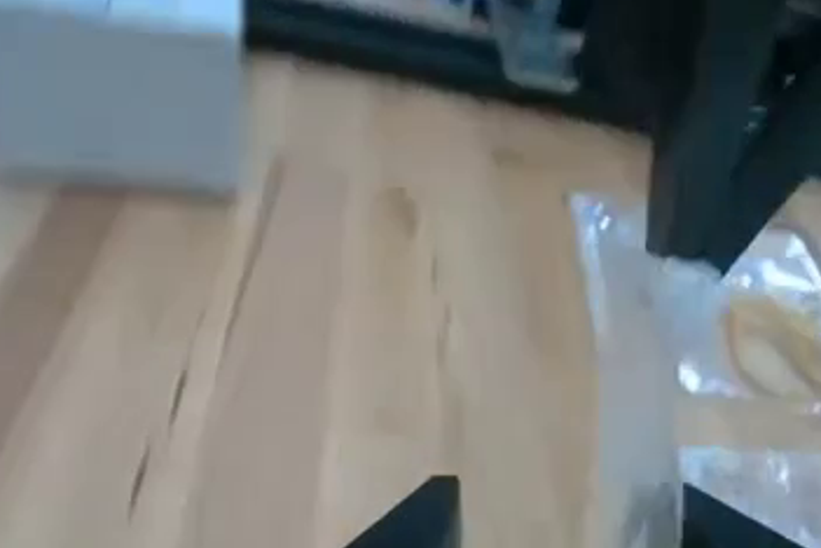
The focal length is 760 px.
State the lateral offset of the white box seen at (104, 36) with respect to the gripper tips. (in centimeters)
16.9 centimeters to the left
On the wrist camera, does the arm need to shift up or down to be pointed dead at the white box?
Up
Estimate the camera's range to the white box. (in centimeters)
30.5 centimeters
